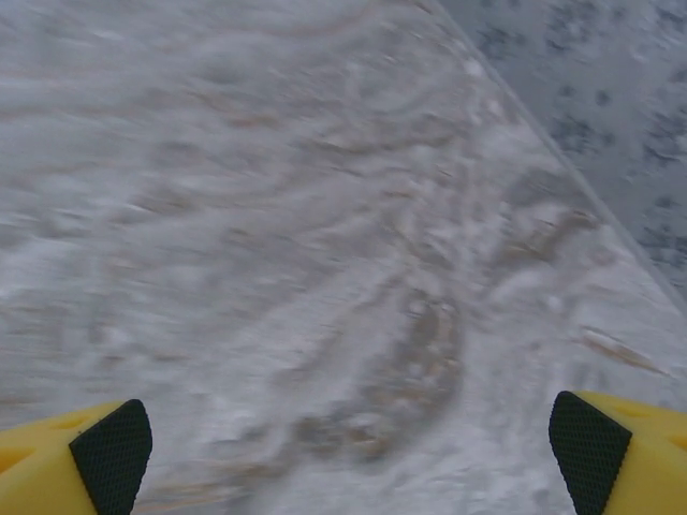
[request] What's nearer the camera in this picture, the spot at pixel (81, 449) or the spot at pixel (101, 61)? Use a full sentence.
[reply] For the spot at pixel (81, 449) versus the spot at pixel (101, 61), closer to the camera is the spot at pixel (81, 449).
[request] What's nearer the camera in this picture, the spot at pixel (476, 471) or the spot at pixel (71, 226)? Use a full sentence.
[reply] For the spot at pixel (476, 471) versus the spot at pixel (71, 226), closer to the camera is the spot at pixel (476, 471).
[request] What's nearer the camera in this picture, the spot at pixel (408, 295) or the spot at pixel (552, 100)? Use a full sentence.
[reply] For the spot at pixel (408, 295) versus the spot at pixel (552, 100), closer to the camera is the spot at pixel (408, 295).
[request] From the camera, how far is the spot at pixel (344, 85)? Measure in cm. Use a full sentence.
[reply] In camera coordinates, the spot at pixel (344, 85) has a depth of 31.8 cm.
